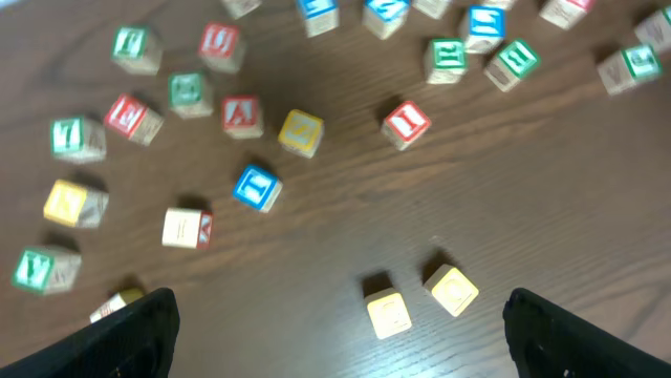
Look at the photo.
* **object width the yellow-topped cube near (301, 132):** 35 millimetres
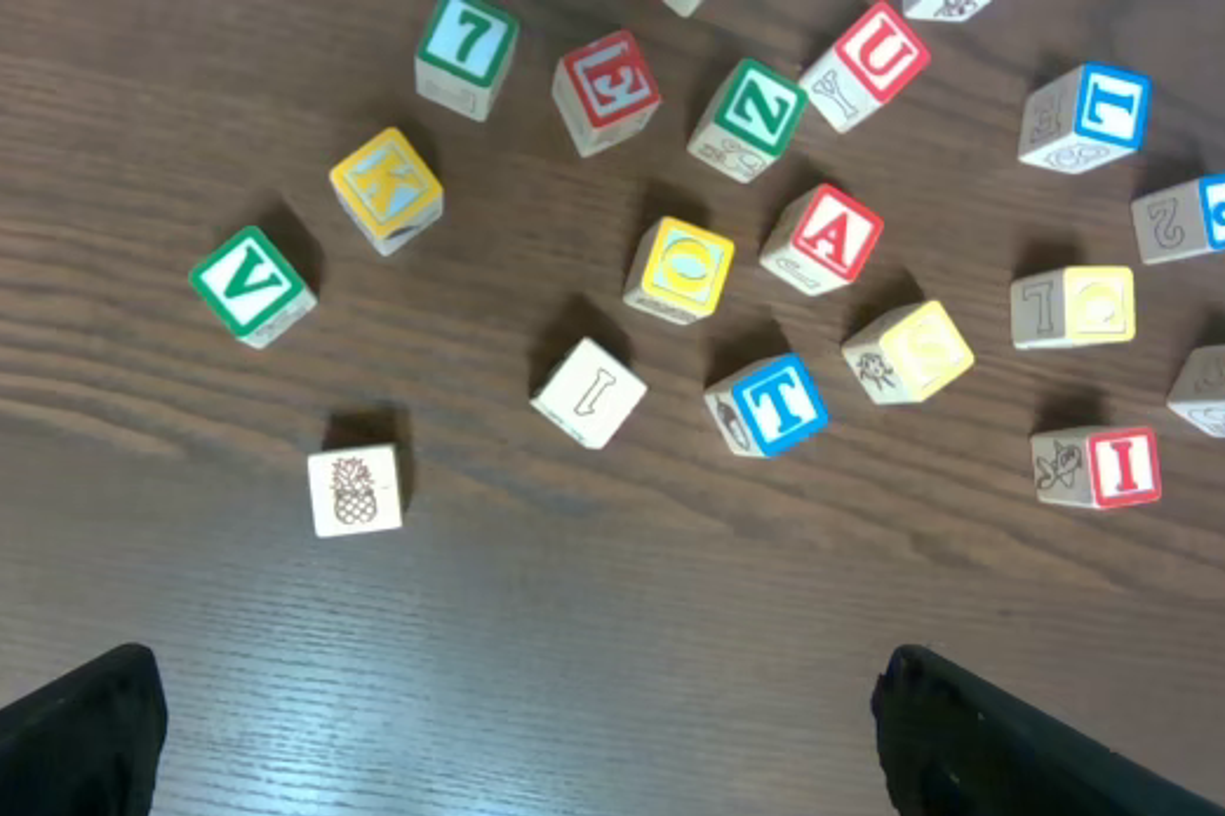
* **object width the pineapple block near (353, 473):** 30 millimetres
